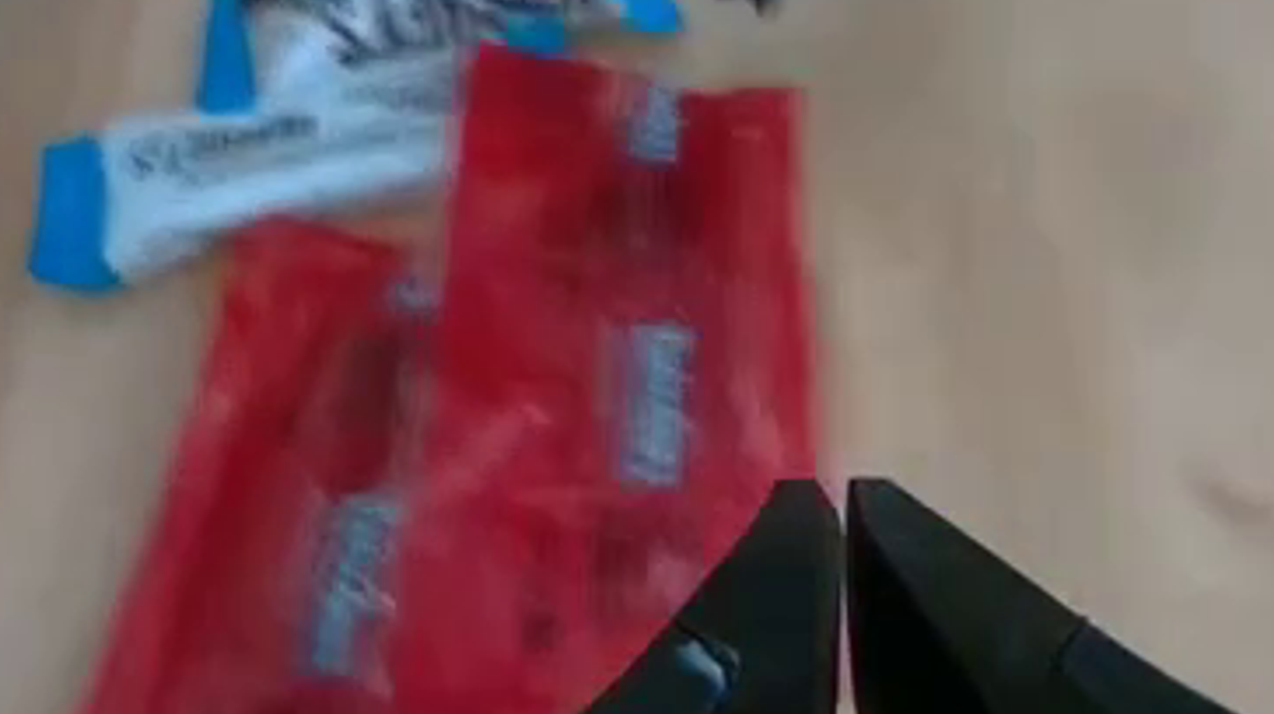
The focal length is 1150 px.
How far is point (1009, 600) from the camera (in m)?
0.081
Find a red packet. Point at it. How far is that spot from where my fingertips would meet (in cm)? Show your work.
Where the fingertips would meet: pixel (868, 544), depth ~ 10.9 cm
Red packet: pixel (624, 386), depth ~ 17.1 cm
Ahead = object depth - fingertip depth = 17.1 - 10.9 = 6.2 cm
Right of the fingertips ~ -3.0 cm
Down from the fingertips ~ -1.3 cm
Total distance = sqrt(ahead**2 + right**2 + down**2) = sqrt(6.2**2 + (-3.0)**2 + (-1.3)**2) = 7.0 cm
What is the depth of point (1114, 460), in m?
0.171
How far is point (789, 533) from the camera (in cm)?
9.3
